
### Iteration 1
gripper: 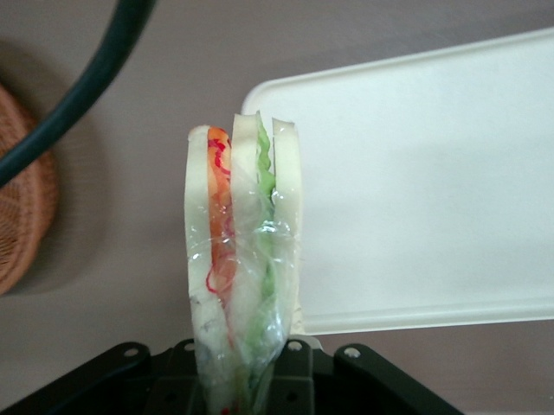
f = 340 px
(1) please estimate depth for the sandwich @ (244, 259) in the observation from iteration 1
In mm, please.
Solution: 107
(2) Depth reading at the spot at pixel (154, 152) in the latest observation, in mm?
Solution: 353

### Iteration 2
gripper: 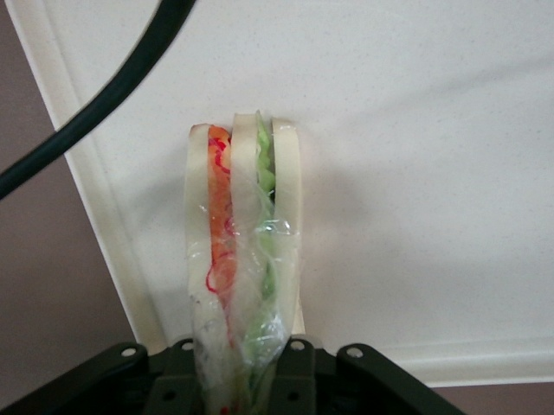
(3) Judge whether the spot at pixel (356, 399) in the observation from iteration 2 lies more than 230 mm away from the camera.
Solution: nope
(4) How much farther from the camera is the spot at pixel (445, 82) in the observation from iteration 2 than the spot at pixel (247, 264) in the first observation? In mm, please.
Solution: 42
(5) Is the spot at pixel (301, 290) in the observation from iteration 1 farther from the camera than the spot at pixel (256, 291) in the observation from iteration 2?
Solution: yep
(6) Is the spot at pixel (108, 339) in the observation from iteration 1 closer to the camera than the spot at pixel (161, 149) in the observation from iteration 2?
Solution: nope
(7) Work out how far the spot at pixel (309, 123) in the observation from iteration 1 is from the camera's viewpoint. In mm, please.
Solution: 321
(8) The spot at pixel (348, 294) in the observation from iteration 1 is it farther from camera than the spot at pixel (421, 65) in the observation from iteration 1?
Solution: yep
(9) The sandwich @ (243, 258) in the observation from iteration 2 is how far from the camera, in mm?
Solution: 117
